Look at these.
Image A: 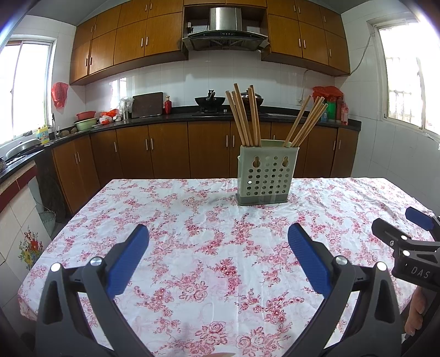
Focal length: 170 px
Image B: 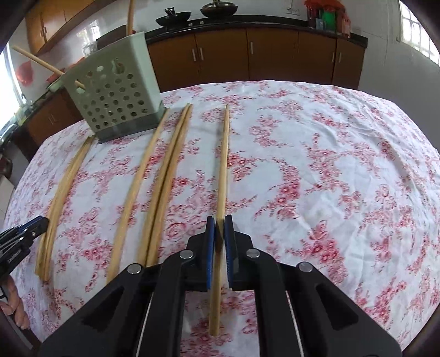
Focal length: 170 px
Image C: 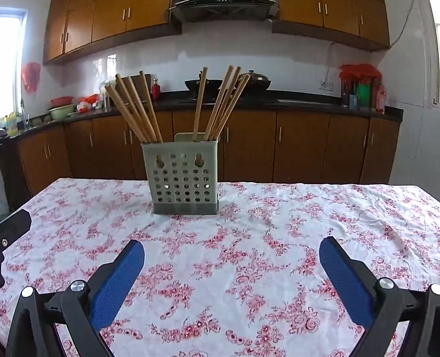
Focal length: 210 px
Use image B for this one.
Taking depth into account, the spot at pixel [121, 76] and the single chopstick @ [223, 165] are 17.2 centimetres apart.
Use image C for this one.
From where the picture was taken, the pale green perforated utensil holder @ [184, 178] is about 37.2 centimetres away.
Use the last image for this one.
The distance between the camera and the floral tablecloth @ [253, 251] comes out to 29.8 centimetres.
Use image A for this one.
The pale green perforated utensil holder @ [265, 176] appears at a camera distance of 36.6 centimetres.
